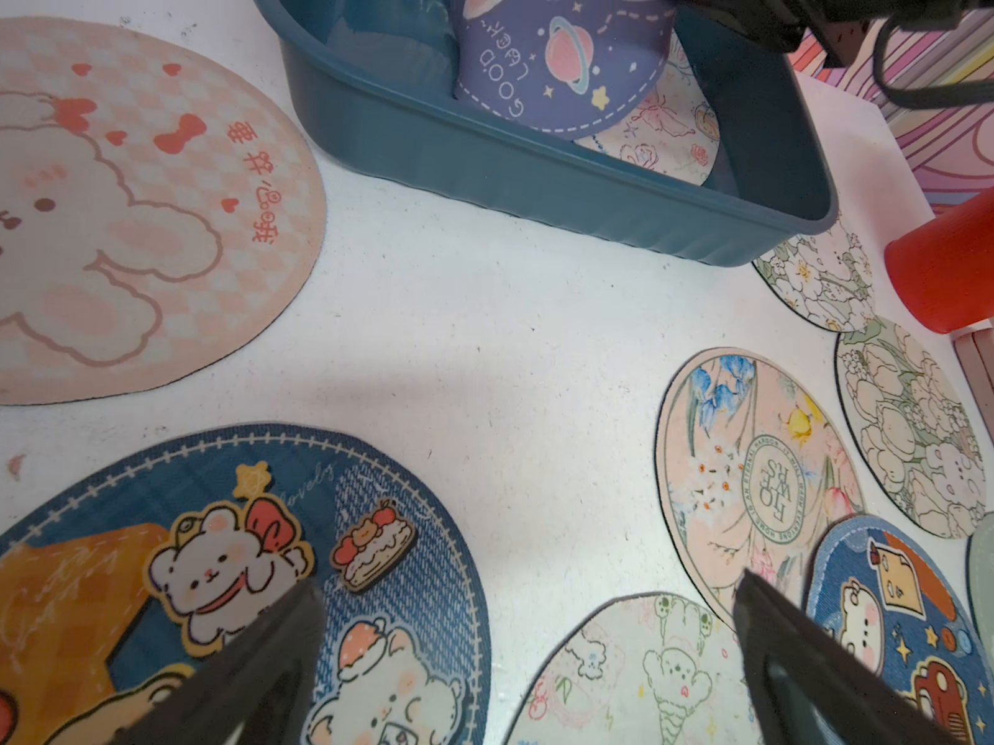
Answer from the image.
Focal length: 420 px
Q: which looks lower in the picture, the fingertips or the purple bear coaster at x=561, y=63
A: In the picture, the fingertips appear lower than the purple bear coaster at x=561, y=63.
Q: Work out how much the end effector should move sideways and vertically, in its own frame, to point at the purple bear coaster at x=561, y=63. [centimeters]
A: It's 2.4 cm right and 12.9 cm up.
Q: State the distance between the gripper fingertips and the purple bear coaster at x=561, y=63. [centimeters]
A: I'd put it at 28.8 cm.
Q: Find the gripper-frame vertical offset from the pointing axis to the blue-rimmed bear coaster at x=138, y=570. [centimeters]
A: Go 3.6 cm down.
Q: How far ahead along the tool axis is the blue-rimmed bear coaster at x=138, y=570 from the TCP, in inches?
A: 1.4 in more.
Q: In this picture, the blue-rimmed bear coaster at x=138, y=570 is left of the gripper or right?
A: My answer: left.
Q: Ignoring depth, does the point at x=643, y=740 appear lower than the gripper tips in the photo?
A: Yes.
